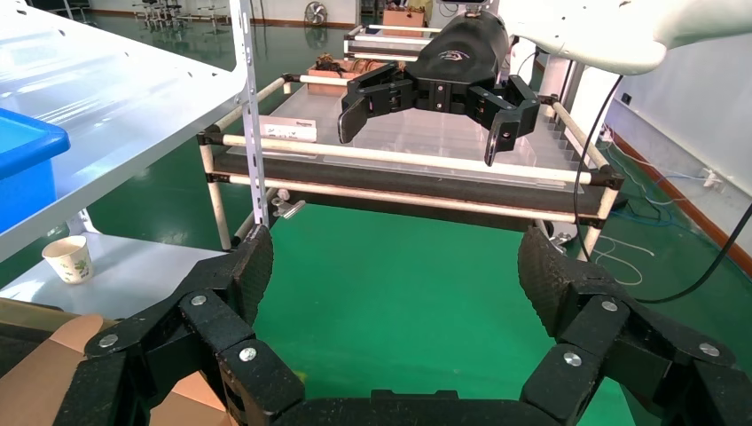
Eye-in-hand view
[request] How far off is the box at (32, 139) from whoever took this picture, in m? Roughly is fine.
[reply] 0.29 metres
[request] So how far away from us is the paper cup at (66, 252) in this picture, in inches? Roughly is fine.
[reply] 30 inches
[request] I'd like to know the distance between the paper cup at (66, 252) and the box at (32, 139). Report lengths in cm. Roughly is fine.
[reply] 59 centimetres
